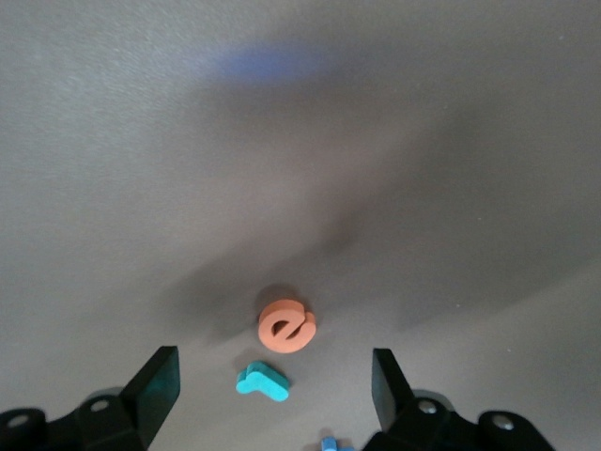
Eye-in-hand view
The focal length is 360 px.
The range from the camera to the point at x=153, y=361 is 0.14m.
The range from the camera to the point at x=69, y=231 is 0.15m.
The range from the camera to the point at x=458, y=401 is 0.21m.
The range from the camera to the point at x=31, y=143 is 0.14m.
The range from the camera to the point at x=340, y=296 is 0.17m.
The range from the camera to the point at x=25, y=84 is 0.13m.
